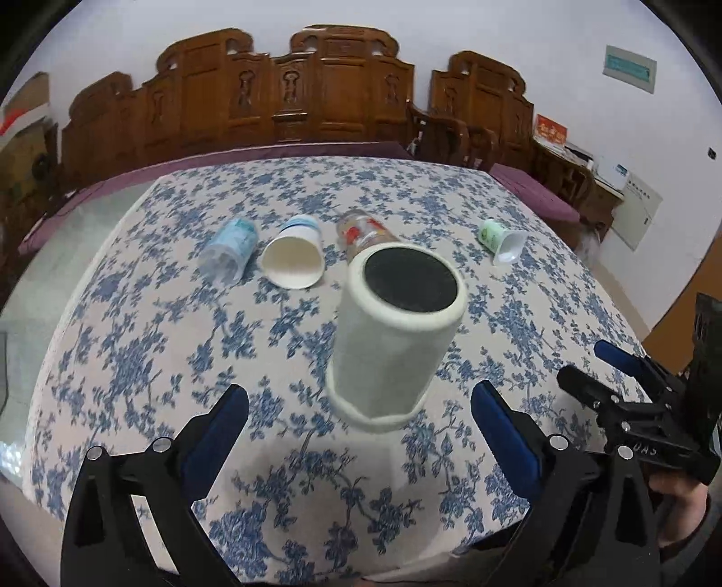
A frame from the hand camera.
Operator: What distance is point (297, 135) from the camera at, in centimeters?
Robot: 111.7 centimeters
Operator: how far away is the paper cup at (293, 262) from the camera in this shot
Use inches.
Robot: 12.0 inches
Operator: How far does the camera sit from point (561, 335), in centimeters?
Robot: 31.3 centimeters
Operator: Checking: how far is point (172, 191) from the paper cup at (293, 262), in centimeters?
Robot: 46.7 centimeters
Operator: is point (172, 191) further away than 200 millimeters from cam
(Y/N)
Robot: Y
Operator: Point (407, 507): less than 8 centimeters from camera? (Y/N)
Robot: N
